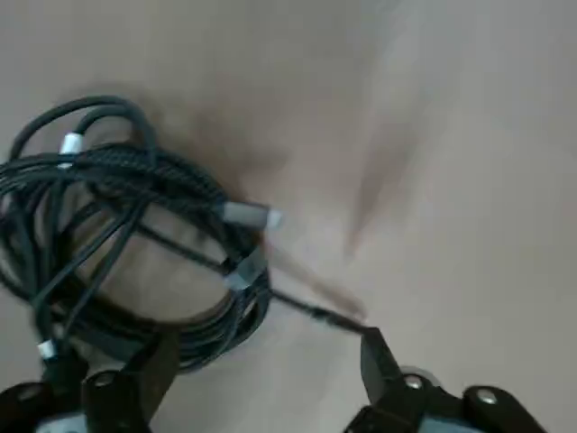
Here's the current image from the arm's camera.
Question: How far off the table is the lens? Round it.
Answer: 7 in.

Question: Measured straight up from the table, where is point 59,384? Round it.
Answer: 1 in.

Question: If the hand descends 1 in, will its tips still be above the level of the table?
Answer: Yes.

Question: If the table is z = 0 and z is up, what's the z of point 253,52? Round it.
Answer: 0 in.

